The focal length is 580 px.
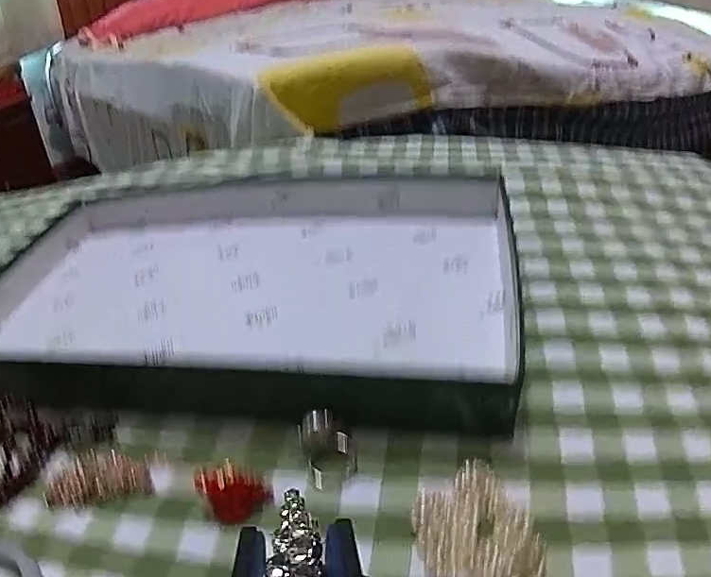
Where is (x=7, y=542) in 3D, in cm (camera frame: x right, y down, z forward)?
(-14.2, 9.9, 18.9)

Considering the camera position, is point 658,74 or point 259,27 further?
point 259,27

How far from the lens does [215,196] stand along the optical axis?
0.421 metres

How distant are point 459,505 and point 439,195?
0.797ft

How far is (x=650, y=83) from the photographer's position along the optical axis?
3.145 feet

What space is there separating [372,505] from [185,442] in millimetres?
89

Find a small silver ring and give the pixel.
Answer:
[325, 439]

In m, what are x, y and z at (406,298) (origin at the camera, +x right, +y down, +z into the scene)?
(0.028, 0.005, 0.317)

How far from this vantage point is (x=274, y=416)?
24.0 cm

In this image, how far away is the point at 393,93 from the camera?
68.4cm

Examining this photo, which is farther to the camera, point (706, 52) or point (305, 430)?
point (706, 52)

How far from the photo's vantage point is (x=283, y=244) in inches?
15.29

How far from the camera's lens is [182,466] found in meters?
0.227

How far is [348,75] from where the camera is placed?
65.5 cm

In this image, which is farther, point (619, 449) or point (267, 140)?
point (267, 140)

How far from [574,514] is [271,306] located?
0.197 metres

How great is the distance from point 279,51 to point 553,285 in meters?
0.591

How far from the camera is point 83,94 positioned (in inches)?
59.98
